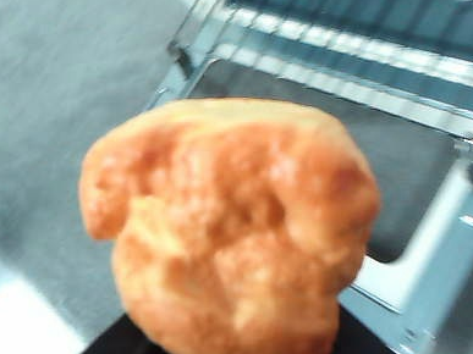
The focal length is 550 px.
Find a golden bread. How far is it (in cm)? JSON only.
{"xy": [230, 234], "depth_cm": 8.0}
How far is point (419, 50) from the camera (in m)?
0.343
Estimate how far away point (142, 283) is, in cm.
7.9
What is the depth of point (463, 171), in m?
0.328
